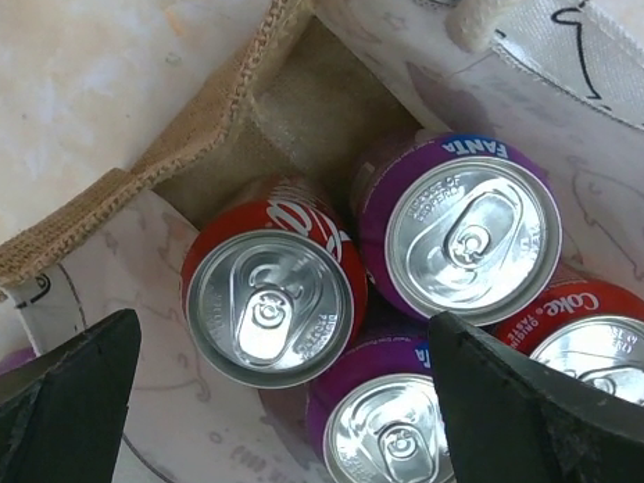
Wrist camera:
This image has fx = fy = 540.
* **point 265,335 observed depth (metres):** 0.175
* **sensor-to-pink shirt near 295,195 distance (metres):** no pink shirt visible
